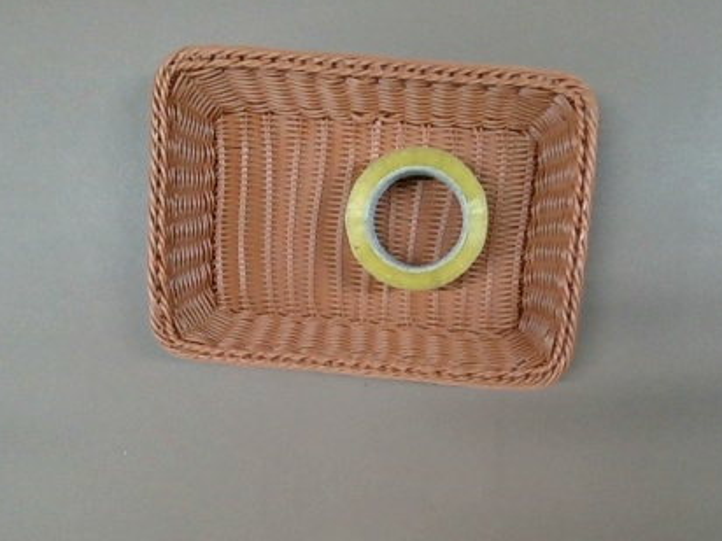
<question>How long is the basket physically?
A) 0.643 m B) 0.345 m</question>
<answer>B</answer>
<question>Looking at the basket, how wide is it?
A) 0.350 m B) 0.243 m</question>
<answer>B</answer>
<question>Measure how far the basket at pixel (188, 207) and the tape at pixel (416, 217) are from each other.
A) 0.369 m B) 0.192 m</question>
<answer>B</answer>
